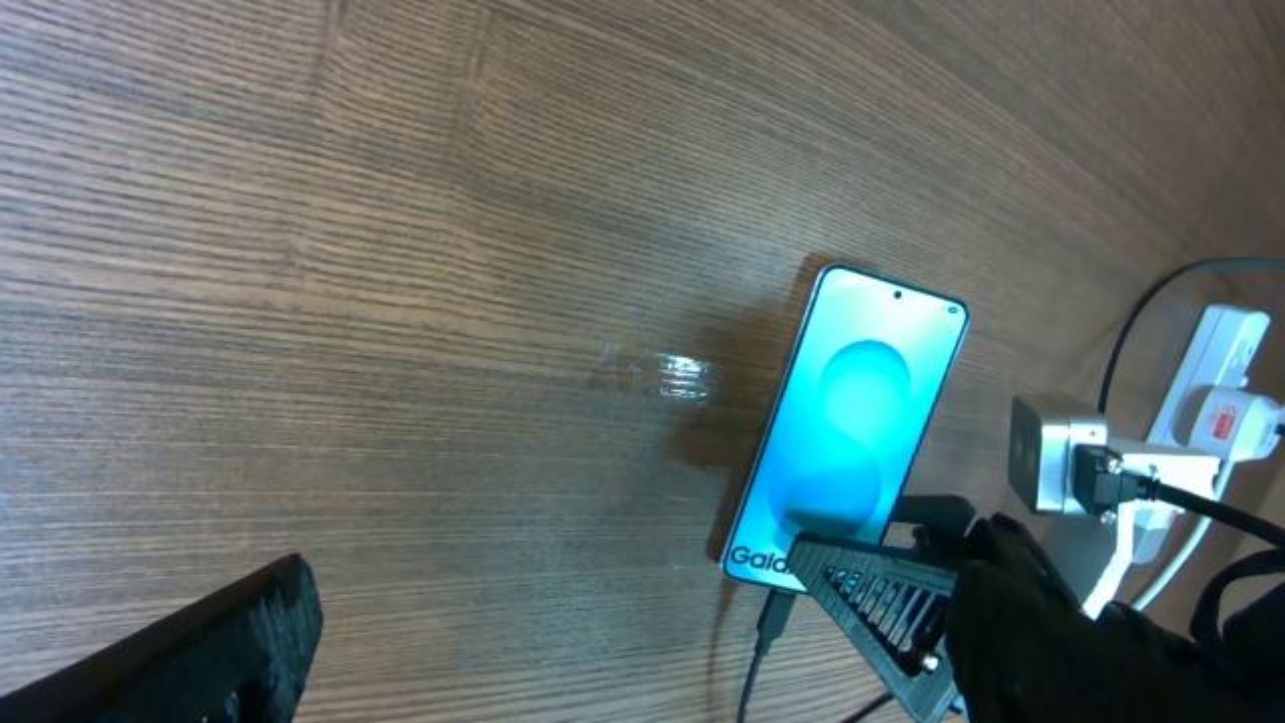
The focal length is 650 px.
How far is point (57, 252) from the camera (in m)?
0.150
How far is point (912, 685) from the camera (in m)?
0.239
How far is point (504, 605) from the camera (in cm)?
24.5
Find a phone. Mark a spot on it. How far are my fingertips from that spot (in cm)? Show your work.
Where the fingertips would meet: pixel (637, 593), depth ≈ 9.5 cm
Phone: pixel (880, 332), depth ≈ 27.7 cm
Forward = object depth − fingertip depth = 27.7 − 9.5 = 18.2 cm
Right of the fingertips ≈ 10.2 cm
Down from the fingertips ≈ -4.7 cm
Total distance = √(forward² + right² + down²) = √(18.2² + 10.2² + (-4.7)²) = 21.4 cm
